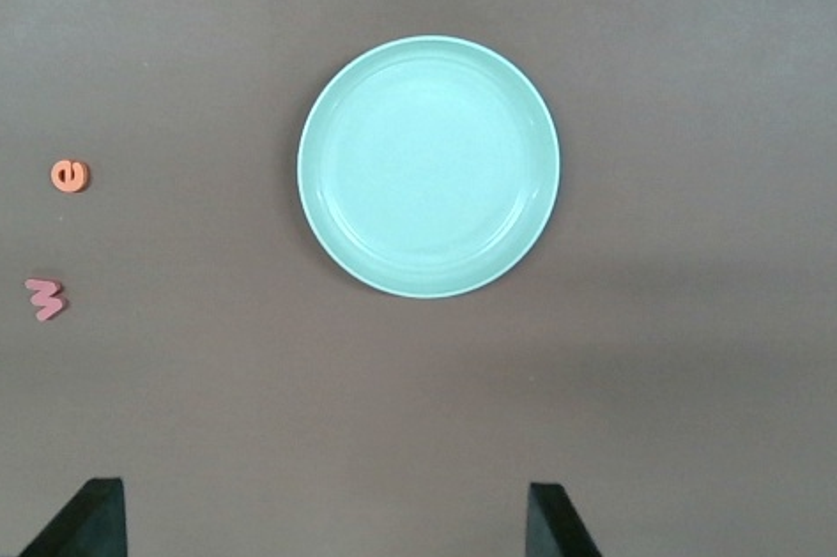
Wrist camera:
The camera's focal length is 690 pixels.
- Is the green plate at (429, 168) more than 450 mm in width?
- Nope
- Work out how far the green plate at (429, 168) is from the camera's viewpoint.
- Close to 537 mm.
